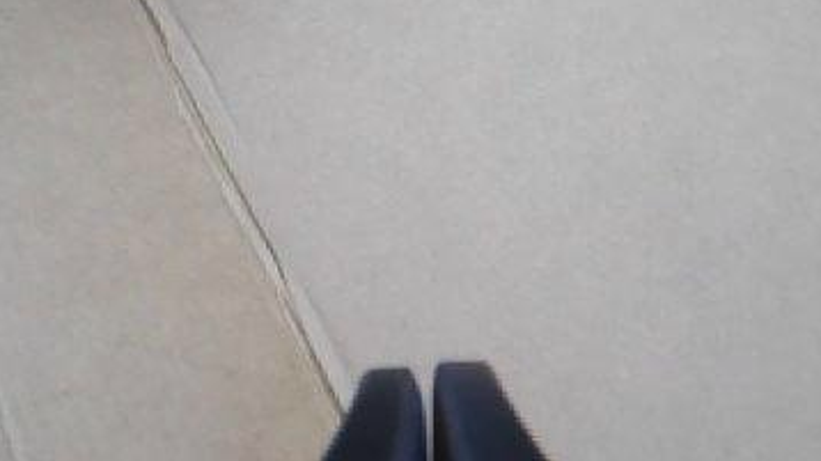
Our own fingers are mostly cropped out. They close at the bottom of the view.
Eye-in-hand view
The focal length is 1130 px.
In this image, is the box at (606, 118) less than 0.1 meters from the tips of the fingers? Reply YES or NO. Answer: NO
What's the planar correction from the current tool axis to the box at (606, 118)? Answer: right by 0.056 meters / down by 0.034 meters
